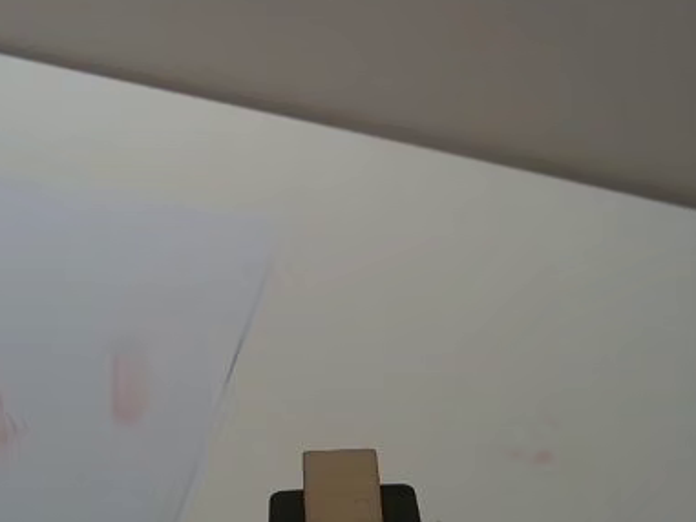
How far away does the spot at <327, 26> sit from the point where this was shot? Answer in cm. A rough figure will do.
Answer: 38cm
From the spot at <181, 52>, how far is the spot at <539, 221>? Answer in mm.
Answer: 213mm
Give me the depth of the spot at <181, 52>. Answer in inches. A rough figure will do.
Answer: 16in
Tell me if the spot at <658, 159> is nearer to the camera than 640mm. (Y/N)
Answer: Y
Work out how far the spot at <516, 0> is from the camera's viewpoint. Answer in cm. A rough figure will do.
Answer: 35cm
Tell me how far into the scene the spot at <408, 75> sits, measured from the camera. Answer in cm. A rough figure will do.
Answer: 39cm
